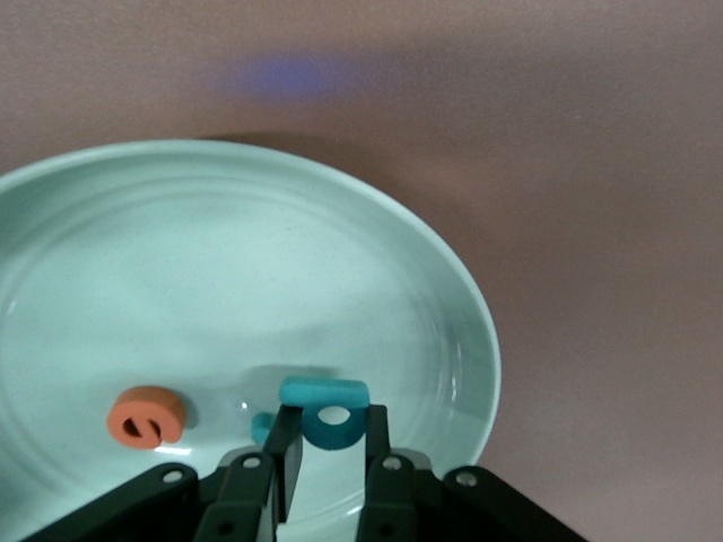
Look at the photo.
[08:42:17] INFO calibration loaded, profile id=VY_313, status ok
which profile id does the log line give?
the profile id is VY_313.
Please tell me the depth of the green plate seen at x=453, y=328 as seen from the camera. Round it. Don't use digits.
Sixteen centimetres
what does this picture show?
a black gripper is reaching over a pale green plate that has an orange curled piece and some teal pieces on it.
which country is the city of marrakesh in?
morocco
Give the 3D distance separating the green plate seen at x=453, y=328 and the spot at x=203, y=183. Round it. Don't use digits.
Ten centimetres
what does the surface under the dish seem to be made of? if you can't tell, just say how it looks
can't tell for sure, it's a plain brownish surface
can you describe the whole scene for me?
a pale green plate sits on a plain brownish surface, with a small orange curled piece and teal pieces on it. black gripper fingers come in from the bottom, right by the teal piece with a hole in it. there's also a faint blue patch of light on the surface near the top.
